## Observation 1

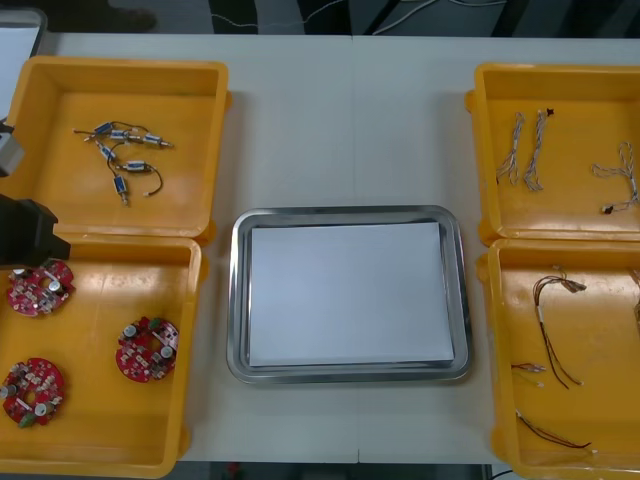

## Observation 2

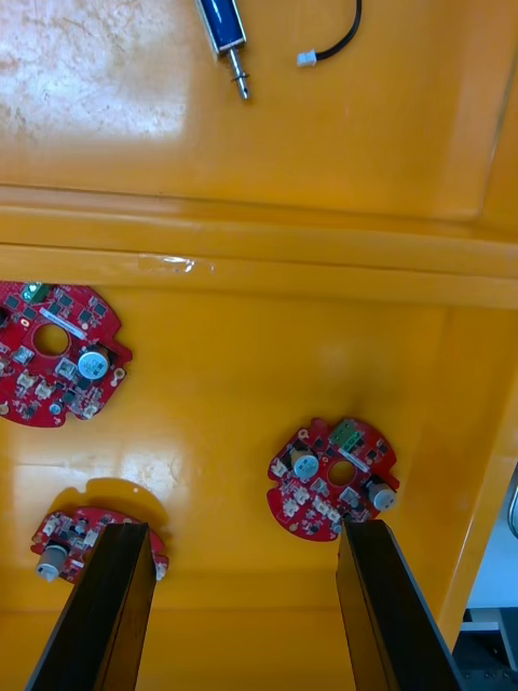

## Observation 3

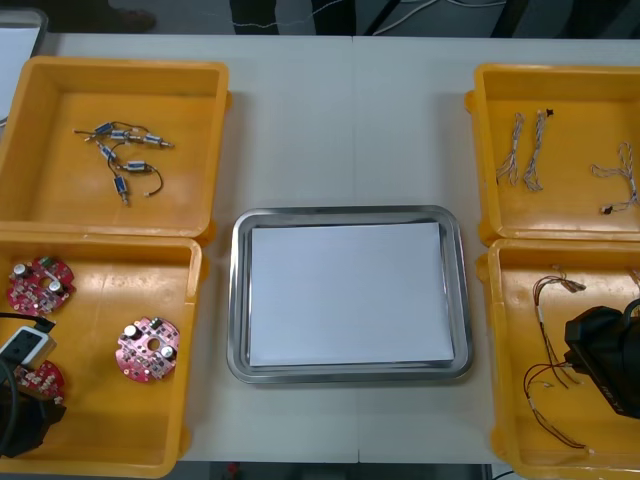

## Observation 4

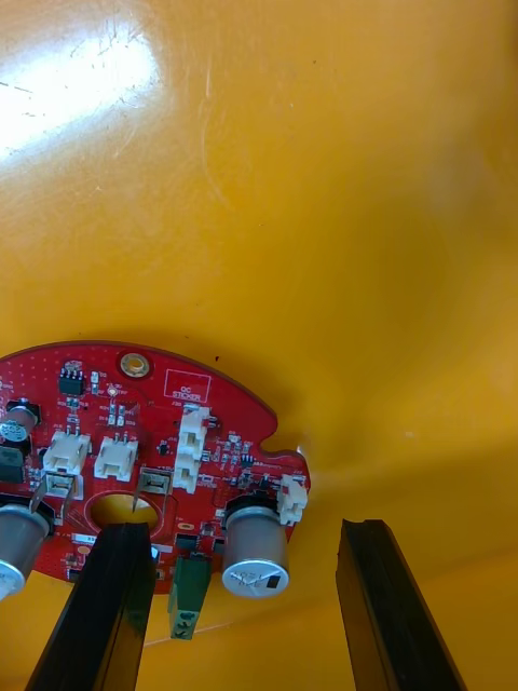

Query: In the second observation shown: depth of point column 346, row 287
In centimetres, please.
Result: Roughly 18.3 cm.
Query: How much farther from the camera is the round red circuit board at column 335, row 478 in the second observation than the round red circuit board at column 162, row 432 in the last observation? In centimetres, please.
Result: 19.0 cm.
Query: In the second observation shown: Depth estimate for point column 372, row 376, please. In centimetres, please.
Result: Roughly 27.1 cm.
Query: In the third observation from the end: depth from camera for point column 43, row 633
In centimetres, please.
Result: Roughly 30.6 cm.
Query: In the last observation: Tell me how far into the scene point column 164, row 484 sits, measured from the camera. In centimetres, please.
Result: Roughly 10.7 cm.
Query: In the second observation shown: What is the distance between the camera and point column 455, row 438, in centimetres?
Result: Roughly 24.8 cm.
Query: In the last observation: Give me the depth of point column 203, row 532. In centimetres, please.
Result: Roughly 11.6 cm.
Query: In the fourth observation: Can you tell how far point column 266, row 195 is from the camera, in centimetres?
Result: Roughly 9.2 cm.
